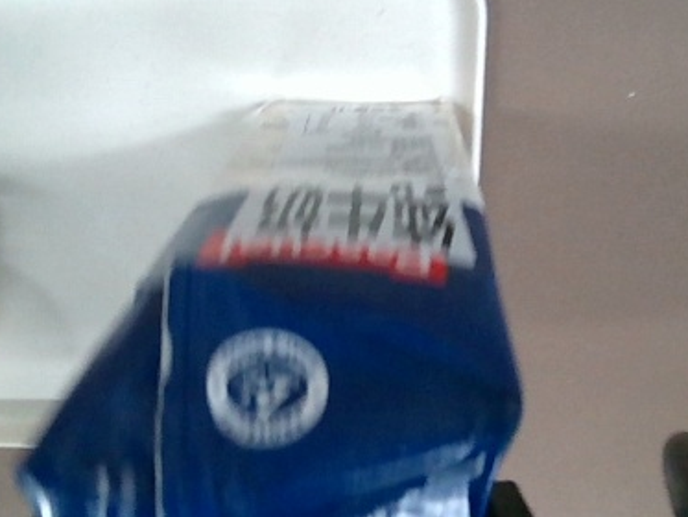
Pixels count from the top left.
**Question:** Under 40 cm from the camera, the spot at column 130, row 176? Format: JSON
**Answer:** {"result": true}

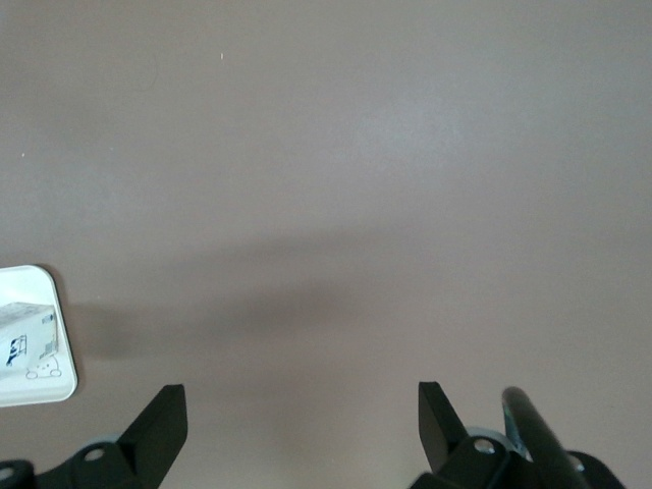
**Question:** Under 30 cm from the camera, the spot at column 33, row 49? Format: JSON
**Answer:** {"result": false}

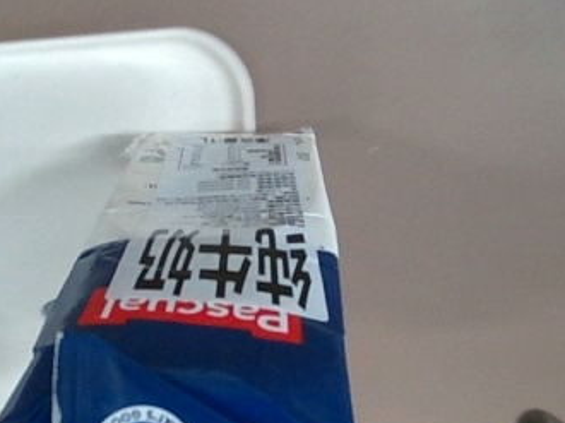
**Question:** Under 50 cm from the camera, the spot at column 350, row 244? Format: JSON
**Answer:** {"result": true}

